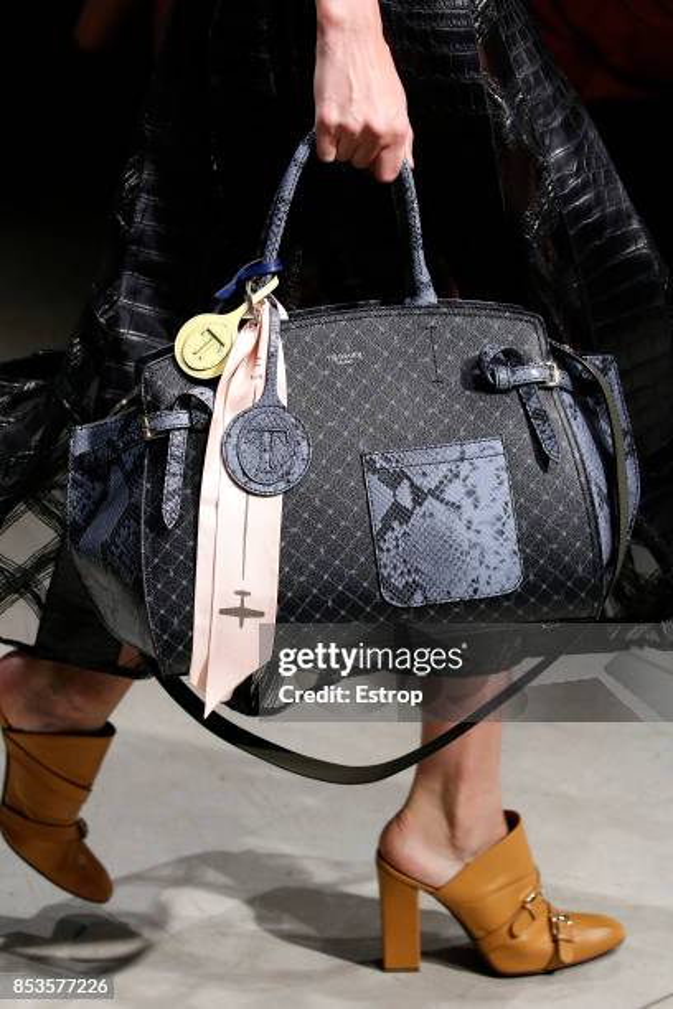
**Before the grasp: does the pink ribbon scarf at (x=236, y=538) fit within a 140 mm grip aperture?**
yep

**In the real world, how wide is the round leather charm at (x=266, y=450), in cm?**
6.9 cm

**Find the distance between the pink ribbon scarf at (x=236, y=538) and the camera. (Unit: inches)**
81.5 in

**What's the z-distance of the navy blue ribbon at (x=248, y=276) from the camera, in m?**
2.124 m

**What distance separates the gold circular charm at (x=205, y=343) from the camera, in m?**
2.103 m

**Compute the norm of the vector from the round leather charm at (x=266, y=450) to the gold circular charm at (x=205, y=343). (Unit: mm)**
100 mm

